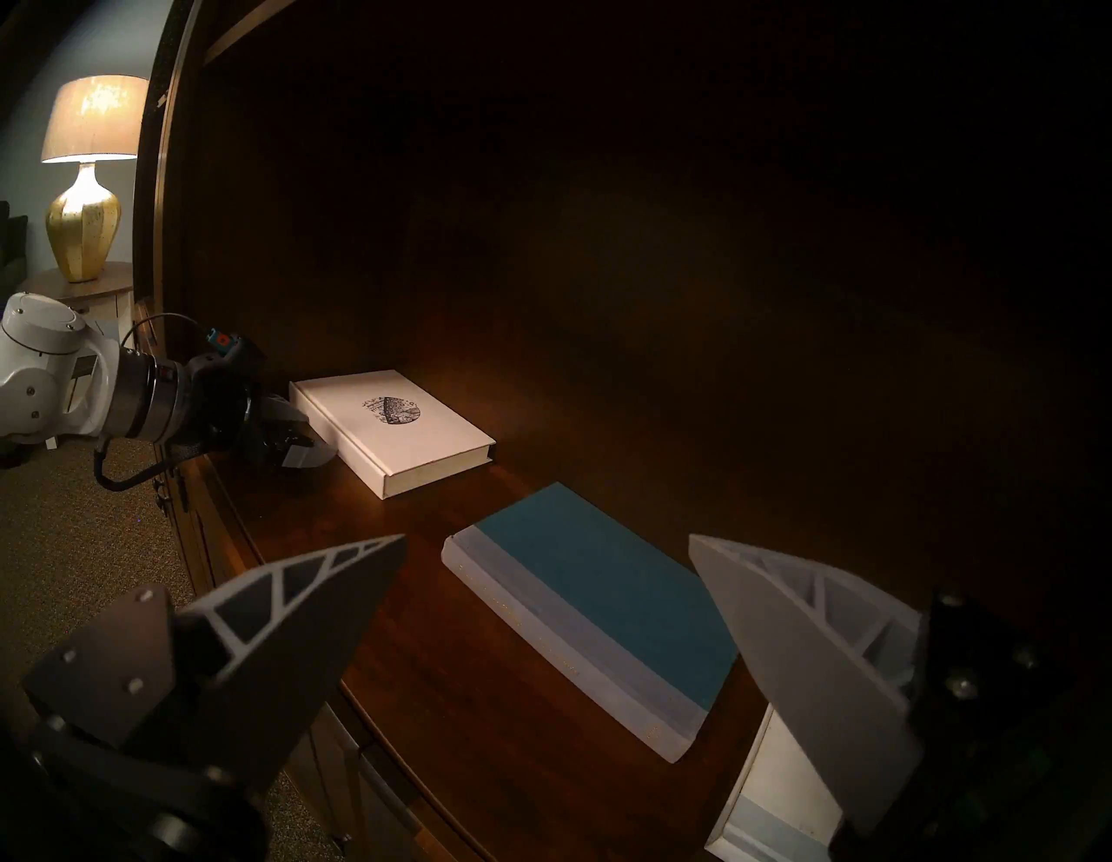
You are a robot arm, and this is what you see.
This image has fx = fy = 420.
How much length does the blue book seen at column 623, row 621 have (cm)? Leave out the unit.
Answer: 23.8
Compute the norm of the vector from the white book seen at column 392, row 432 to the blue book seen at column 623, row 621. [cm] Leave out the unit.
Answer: 32.6
